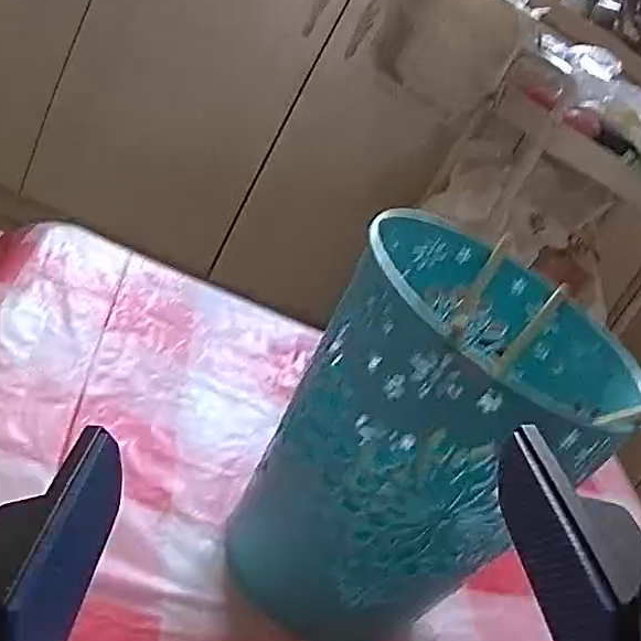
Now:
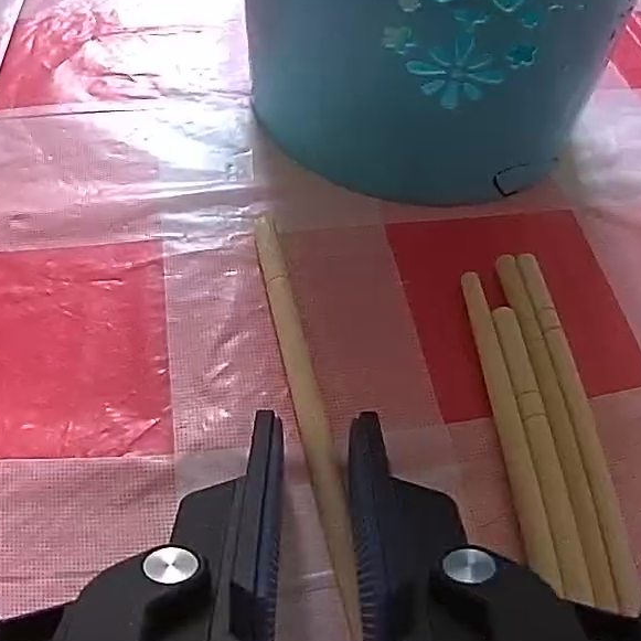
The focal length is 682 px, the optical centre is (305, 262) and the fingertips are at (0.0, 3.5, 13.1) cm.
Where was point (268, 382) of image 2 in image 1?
out of view
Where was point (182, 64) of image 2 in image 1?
[187, 491]
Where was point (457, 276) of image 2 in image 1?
out of view
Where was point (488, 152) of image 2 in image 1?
[359, 629]
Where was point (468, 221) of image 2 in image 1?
out of view
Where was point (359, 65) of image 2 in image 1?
[310, 570]
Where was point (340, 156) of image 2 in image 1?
[273, 599]
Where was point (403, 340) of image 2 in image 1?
out of view
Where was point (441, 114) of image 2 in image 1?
[344, 607]
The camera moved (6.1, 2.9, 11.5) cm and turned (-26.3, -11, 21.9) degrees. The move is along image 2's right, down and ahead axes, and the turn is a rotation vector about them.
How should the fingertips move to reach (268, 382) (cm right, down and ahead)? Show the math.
In image 1: out of view, so can't triangulate
Depth by eye ≈ 14.1 cm
Right of the camera = (x - centre x) · depth / focal length = (268 - 305) · 14.1 / 682 = -0.8 cm
Down from the camera = (y - centre y) · depth / focal length = (382 - 262) · 14.1 / 682 = 2.5 cm
Offset = (right, down, depth) - fingertips = (-0.8, 2.5, 14.1) - (0.0, 3.5, 13.1) = (-0.8, -1.0, 1.0) cm
Is that point where the fingertips would close? maybe
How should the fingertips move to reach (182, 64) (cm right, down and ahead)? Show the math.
In image 1: (187, 491)
Lens distortion: large, but it mostly cancels out here
With the camera's turn undone = (187, 491) rotated by (26.3, 11, -21.9) degrees = (351, 176)
Disparity in x = 351 - 182 = 169 px
Pixels from centre = 351 - 305 = 46 px
Depth = (focal length · move right - pixels from centre · move ahead) / disparity = (682 · 6.1 - 46 · 11.5) / 169 = (4160.2 - 529) / 169 = 3631.2 / 169 = 21.5 cm
Right of the camera ≈ -4.0 cm
Down from the camera ≈ -6.5 cm
Offset = (right, down, depth) - fingertips = (-4.0, -6.5, 21.5) - (0.0, 3.5, 13.1) = (-4.0, -10.0, 8.4) cm
Is that point where the fingertips would close? no
